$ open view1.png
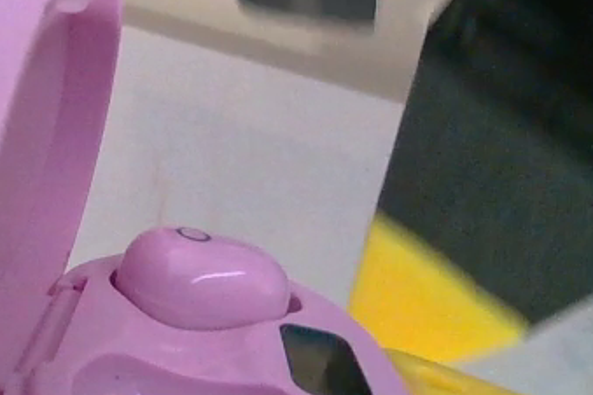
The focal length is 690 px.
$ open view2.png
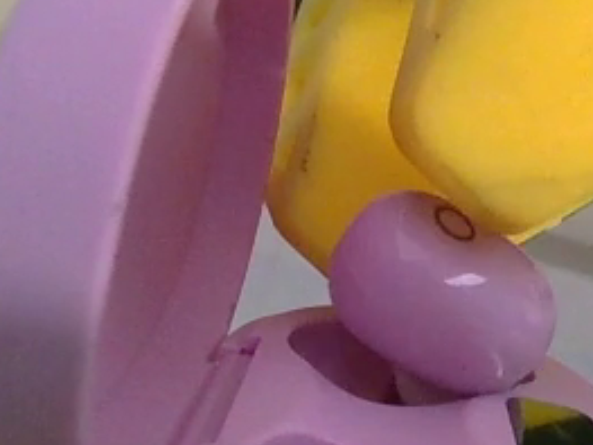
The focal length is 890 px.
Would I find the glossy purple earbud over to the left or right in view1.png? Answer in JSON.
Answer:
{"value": "left"}
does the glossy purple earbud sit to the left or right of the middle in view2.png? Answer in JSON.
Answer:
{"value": "right"}
